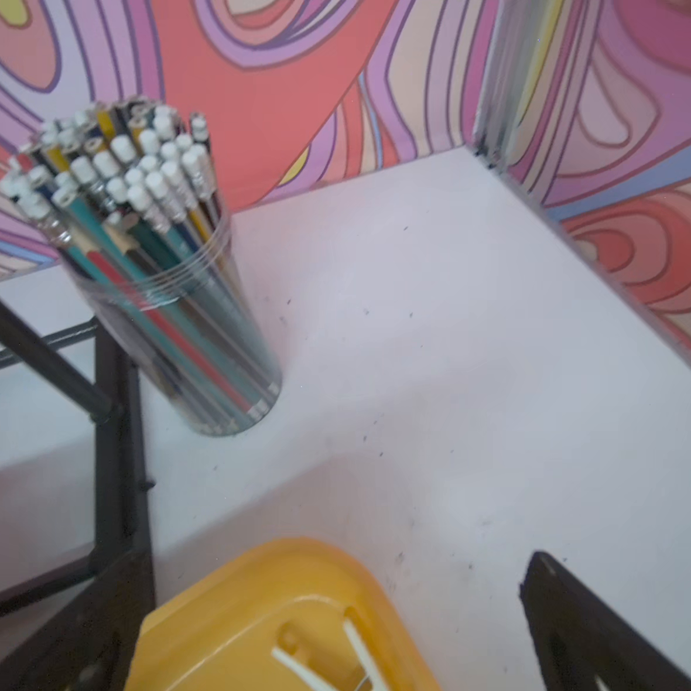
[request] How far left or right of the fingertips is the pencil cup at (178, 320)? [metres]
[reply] left: 0.082
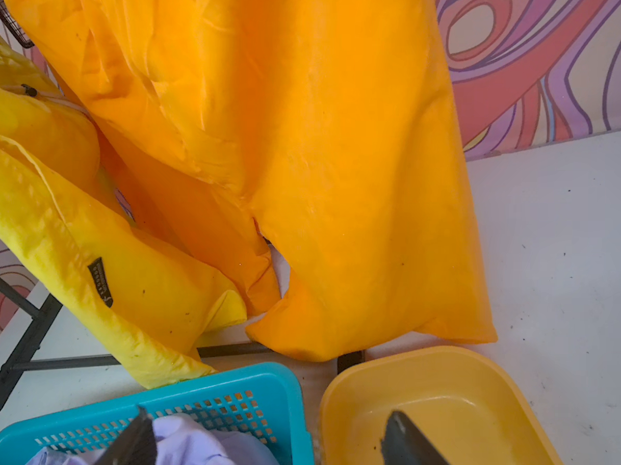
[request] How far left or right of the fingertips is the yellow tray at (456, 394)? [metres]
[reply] right: 0.180
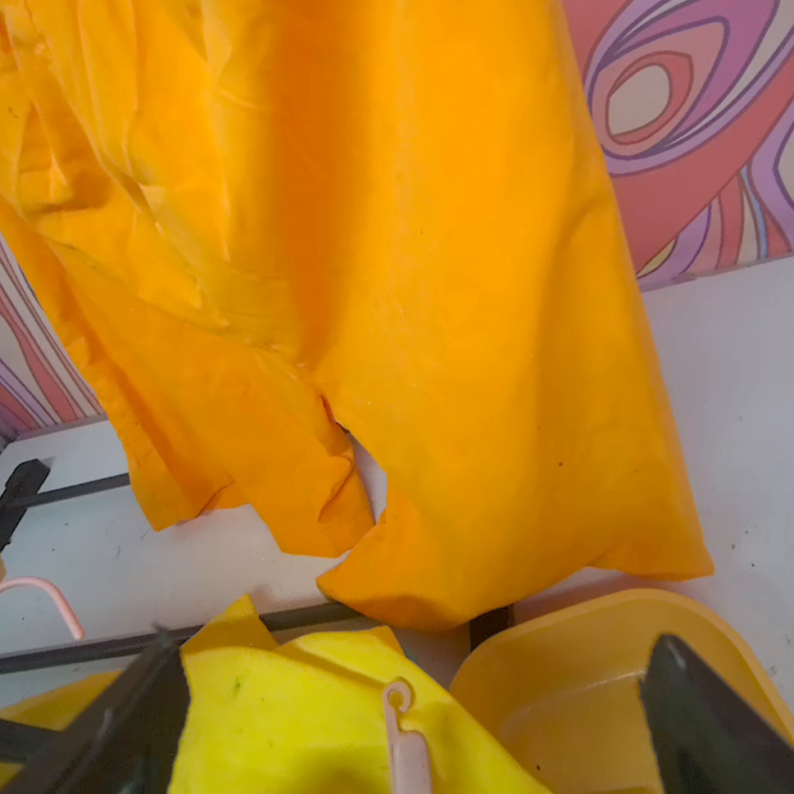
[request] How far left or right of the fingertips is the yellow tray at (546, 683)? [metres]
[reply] right: 0.076
